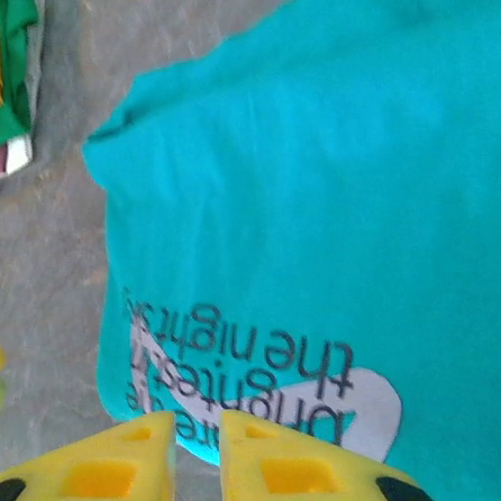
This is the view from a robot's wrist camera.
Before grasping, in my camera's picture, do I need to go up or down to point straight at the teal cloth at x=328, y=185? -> Up
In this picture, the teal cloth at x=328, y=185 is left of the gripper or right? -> Right
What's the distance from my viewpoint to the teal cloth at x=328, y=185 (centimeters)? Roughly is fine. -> 15 cm
